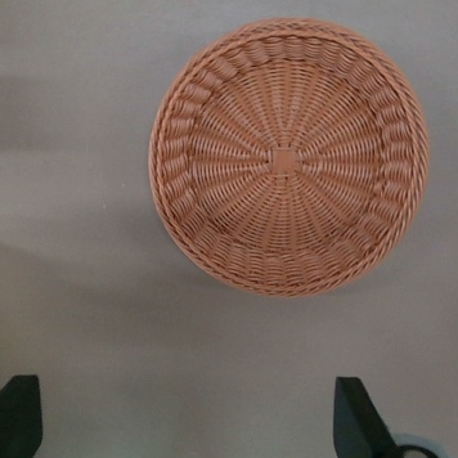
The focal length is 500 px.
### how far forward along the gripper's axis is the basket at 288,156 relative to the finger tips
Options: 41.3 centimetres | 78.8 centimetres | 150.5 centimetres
41.3 centimetres

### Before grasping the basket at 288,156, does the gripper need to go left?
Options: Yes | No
No

